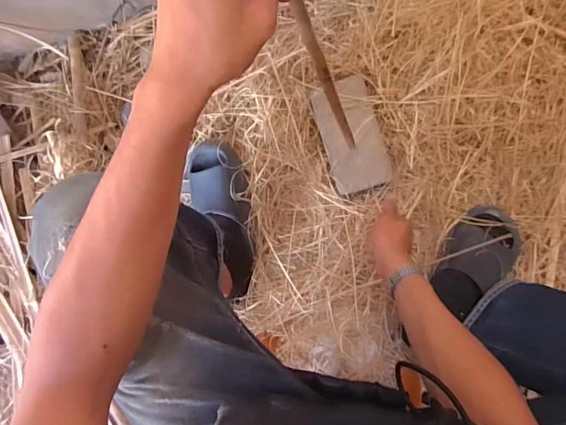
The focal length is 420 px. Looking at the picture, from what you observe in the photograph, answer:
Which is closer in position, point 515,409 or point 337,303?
point 515,409

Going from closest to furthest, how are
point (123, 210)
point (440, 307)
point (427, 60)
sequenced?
point (123, 210)
point (440, 307)
point (427, 60)

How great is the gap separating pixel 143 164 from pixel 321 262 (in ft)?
1.860

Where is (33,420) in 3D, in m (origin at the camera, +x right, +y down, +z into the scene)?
(-0.176, 0.147, 0.295)

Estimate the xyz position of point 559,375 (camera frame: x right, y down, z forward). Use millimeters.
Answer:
(328, 192, 496)

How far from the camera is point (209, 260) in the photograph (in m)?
0.649

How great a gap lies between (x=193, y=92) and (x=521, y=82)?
0.671 m

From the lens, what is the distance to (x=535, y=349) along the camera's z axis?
54.6cm

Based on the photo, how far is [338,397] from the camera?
1.946 feet

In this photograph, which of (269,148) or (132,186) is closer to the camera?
(132,186)

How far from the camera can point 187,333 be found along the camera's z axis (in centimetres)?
41.4

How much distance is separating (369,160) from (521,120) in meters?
0.271

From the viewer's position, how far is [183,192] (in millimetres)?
886

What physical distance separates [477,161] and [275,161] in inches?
15.19

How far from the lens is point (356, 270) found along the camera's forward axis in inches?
30.71

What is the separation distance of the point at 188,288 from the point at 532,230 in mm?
651

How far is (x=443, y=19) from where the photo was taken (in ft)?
2.501

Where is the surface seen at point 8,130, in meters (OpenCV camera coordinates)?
(-0.618, -0.183, 0.940)

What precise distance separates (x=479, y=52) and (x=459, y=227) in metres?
0.320

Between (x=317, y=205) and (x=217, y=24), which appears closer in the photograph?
(x=217, y=24)

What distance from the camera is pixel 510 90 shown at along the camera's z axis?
73.6 cm

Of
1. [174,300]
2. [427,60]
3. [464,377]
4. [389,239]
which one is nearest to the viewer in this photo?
[174,300]

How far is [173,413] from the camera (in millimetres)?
428
